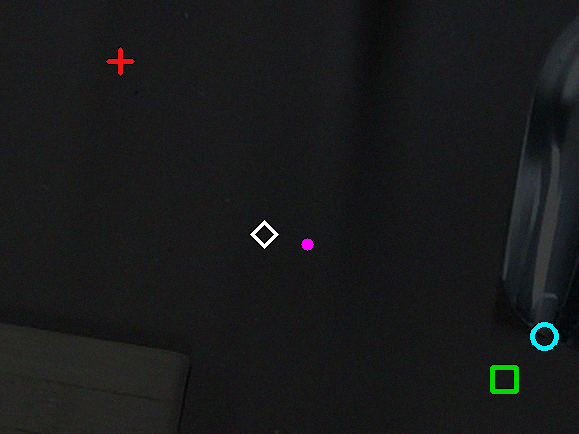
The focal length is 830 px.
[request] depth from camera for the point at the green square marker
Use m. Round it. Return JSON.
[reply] {"value_m": 0.34}
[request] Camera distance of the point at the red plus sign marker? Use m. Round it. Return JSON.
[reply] {"value_m": 0.40}
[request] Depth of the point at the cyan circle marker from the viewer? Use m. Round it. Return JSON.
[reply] {"value_m": 0.33}
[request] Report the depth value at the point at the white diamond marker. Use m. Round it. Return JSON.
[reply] {"value_m": 0.37}
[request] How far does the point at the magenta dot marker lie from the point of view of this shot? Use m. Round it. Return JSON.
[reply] {"value_m": 0.37}
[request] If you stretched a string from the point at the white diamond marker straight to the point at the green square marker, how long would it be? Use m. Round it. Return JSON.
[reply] {"value_m": 0.12}
